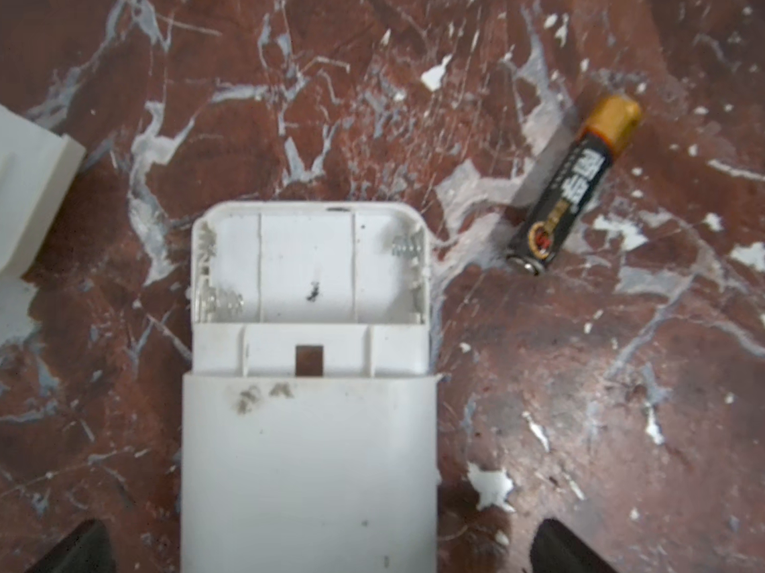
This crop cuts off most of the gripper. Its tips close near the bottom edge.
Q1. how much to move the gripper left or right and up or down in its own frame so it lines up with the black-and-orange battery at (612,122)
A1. It's 68 mm to the right and 74 mm up.

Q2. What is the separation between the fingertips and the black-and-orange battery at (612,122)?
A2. About 110 mm straight-line.

